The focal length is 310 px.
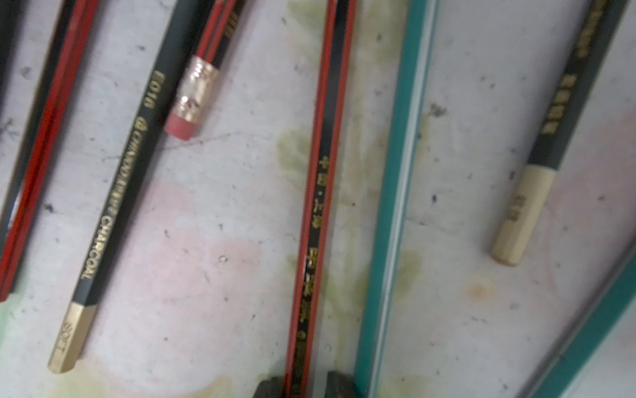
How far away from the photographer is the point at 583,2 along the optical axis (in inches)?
3.28

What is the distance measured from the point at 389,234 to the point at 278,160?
0.036 metres

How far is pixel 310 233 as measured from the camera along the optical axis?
0.086 metres

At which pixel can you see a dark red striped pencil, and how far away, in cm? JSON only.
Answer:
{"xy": [327, 139], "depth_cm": 8.3}

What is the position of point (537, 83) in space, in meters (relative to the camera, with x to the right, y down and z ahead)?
(0.056, -0.027, 0.086)

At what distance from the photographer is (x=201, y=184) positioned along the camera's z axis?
0.087 m

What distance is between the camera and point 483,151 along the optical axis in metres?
0.087

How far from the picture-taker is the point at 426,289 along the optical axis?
92 millimetres

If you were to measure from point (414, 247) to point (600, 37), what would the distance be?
6.3 centimetres

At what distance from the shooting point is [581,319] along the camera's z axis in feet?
0.305

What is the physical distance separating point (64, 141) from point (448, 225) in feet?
0.368

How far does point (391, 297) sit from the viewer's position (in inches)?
3.48

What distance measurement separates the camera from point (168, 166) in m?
0.087

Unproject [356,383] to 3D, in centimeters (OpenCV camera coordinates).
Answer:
(1.2, 5.3, 9.2)
